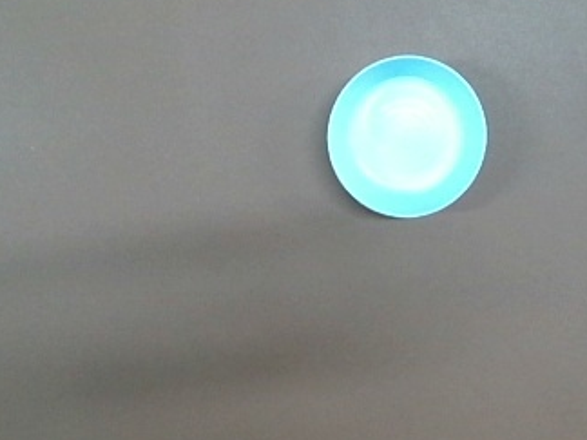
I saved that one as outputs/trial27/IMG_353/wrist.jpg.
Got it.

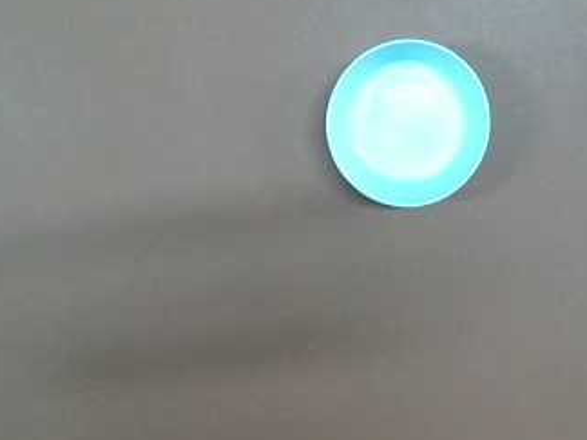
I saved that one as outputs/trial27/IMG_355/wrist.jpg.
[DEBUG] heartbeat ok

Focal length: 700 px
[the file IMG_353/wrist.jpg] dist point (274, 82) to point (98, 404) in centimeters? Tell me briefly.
About 32.8 centimeters.
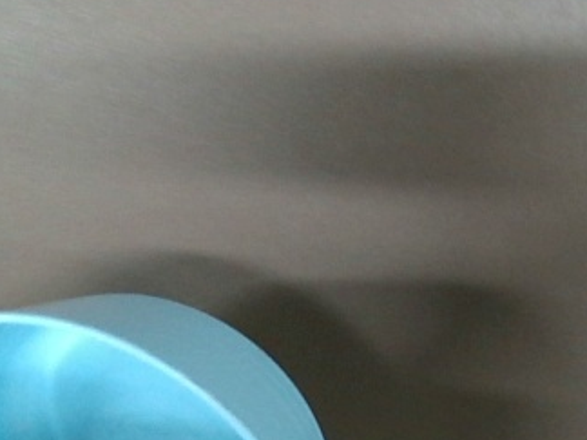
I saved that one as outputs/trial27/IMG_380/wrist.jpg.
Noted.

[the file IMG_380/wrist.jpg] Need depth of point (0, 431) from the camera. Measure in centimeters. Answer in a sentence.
Its depth is about 19.8 centimeters.
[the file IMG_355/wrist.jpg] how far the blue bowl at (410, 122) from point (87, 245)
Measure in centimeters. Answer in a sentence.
The distance is about 28.6 centimeters.
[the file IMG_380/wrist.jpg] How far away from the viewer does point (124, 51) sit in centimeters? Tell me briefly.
Approximately 20.7 centimeters.
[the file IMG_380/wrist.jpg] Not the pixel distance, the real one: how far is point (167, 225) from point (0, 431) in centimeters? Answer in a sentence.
They're about 7.4 centimeters apart.
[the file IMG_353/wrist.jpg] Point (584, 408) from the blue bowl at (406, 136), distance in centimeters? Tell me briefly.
About 28.4 centimeters apart.
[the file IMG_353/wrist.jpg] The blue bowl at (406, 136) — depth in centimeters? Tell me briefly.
56.7 centimeters.
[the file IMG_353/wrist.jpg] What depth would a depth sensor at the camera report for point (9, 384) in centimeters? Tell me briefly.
Roughly 65.4 centimeters from the viewpoint.
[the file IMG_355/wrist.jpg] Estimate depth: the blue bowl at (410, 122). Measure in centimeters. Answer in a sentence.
That's 55.1 centimeters.
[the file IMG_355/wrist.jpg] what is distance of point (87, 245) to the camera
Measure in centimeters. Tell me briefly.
Somewhere near 61.0 centimeters.
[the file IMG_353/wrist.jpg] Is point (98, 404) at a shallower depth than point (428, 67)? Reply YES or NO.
NO
